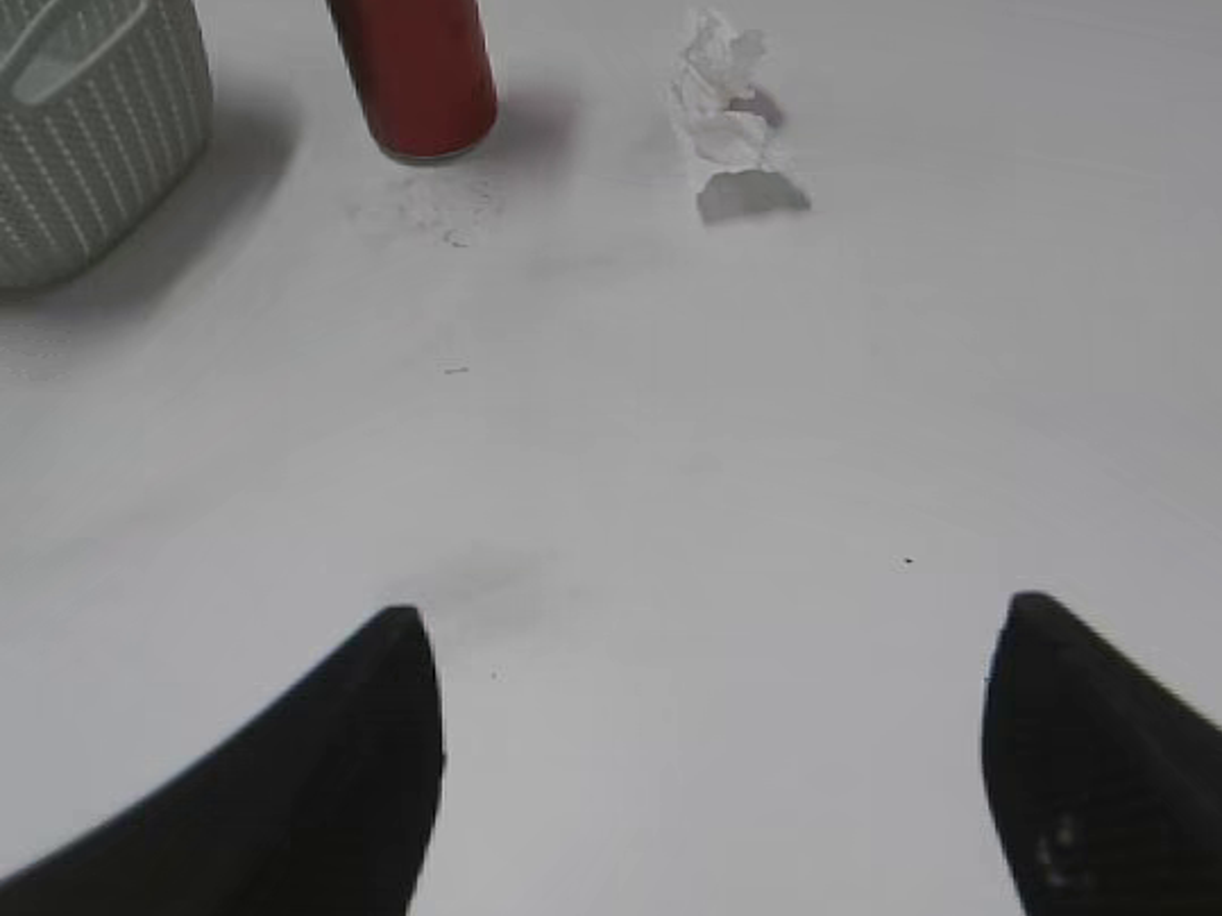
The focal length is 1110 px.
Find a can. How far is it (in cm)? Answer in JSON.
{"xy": [409, 48], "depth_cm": 40.0}
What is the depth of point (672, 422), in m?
0.361
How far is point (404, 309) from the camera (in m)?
0.394
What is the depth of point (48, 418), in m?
0.372
